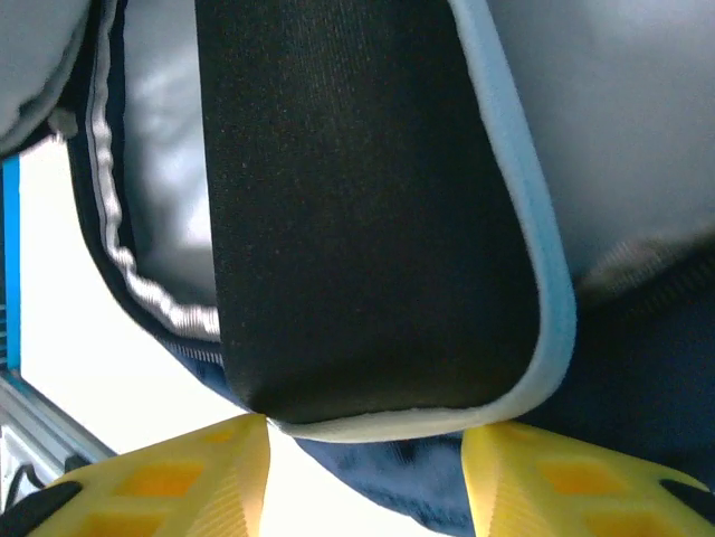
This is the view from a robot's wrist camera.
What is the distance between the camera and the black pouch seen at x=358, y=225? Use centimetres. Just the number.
8.3
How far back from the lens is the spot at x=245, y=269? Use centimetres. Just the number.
9.6
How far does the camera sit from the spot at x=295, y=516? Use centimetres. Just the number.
27.8
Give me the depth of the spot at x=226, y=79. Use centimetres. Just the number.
9.9
